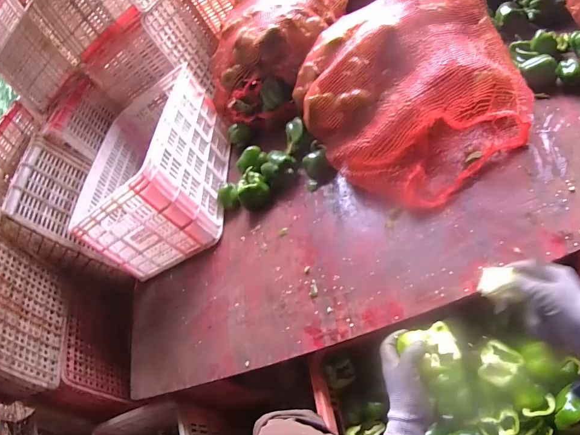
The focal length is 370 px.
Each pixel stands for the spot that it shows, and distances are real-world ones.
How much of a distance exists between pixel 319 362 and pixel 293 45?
76.2 cm

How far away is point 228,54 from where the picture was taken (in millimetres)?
1063

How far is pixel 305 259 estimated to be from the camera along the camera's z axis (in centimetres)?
76.6

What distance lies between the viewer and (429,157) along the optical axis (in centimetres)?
71.5

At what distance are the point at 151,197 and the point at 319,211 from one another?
1.267 ft

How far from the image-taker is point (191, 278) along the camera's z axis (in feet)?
3.06

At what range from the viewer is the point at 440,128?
742mm

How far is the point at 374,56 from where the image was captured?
72.4 centimetres

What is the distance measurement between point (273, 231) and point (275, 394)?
1.657ft

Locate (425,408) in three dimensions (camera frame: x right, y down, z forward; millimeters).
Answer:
(155, 239, 397)

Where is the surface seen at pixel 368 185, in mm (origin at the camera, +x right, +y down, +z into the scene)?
(159, -66, 745)

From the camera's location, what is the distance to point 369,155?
705mm

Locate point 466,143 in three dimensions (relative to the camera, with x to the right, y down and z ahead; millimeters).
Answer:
(361, -161, 707)

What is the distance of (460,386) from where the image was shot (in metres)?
0.52

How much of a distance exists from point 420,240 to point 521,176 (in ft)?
0.77

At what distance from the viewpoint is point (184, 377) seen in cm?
77.2
